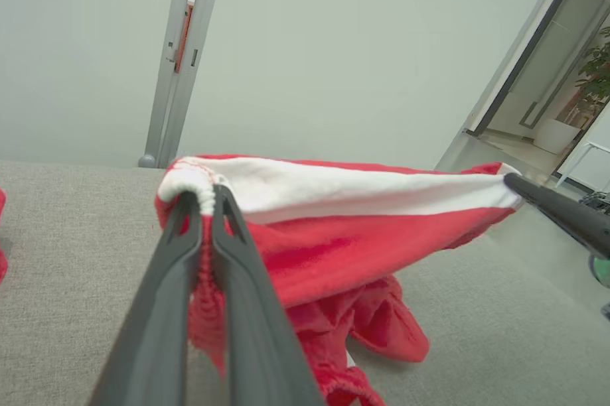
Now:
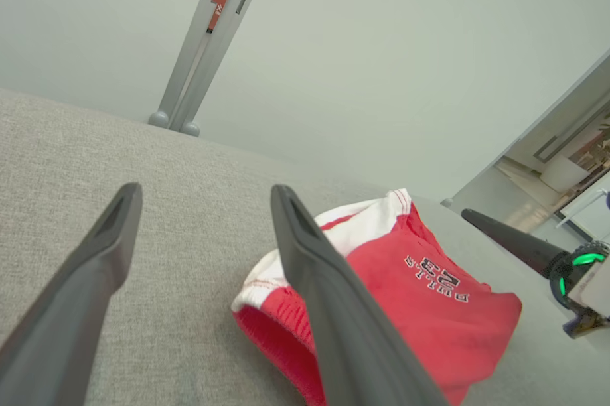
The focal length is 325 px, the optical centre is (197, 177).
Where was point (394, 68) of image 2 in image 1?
[335, 80]
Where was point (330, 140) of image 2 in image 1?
[299, 150]
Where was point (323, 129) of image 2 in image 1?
[290, 142]
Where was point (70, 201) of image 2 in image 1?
[85, 226]
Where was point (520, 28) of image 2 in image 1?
[436, 25]
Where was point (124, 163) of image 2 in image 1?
[118, 197]
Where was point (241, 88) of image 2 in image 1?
[210, 123]
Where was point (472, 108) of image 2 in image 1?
[417, 98]
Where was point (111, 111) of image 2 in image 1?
[106, 163]
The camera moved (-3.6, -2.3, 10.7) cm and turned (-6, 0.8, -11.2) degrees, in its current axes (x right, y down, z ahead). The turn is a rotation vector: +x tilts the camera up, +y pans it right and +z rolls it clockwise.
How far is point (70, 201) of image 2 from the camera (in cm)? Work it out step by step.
Same point in image 1: (85, 226)
Lens distortion: small
Without the rotation = (85, 226) rotated by (6, -0.8, 11.2) degrees = (77, 169)
Parallax in y = 169 - 201 = -32 px
Pixels from centre = 169 - 177 = -8 px
Depth = (focal length · move down - pixels from centre · move ahead) / parallax = (325 · (-2.3) - (-8) · 10.7) / (-32) = (-747.5 - (-85.6)) / (-32) = -661.9 / (-32) = 20.7 cm
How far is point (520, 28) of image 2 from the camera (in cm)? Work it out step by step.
Same point in image 1: (436, 25)
Lens distortion: too large to triangulate
Estimated depth ≈ 68.2 cm
